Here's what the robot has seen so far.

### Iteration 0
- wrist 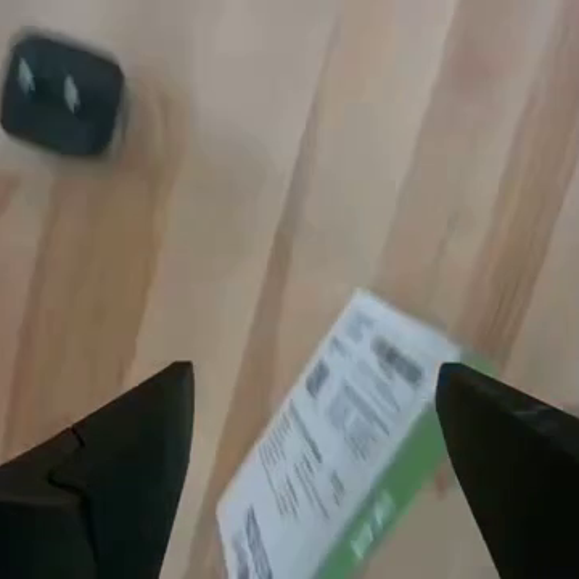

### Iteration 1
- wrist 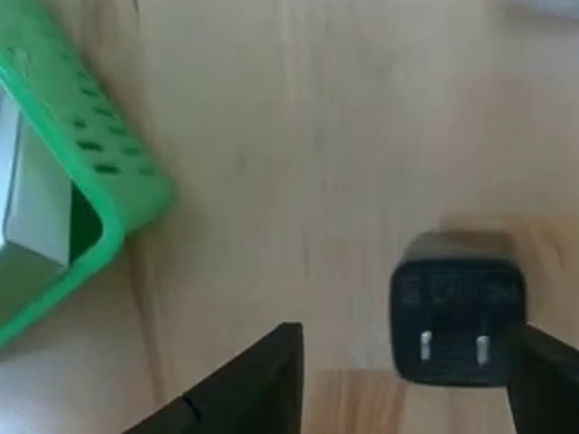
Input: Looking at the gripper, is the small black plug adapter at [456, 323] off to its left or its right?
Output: right
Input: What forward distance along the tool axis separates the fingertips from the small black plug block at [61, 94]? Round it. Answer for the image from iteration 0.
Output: approximately 10 cm
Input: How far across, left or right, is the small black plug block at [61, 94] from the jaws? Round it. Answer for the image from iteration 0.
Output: left by 8 cm
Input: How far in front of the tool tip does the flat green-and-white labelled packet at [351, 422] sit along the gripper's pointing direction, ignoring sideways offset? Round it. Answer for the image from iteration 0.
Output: approximately 5 cm
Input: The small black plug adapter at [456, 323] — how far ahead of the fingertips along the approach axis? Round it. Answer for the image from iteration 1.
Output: approximately 6 cm
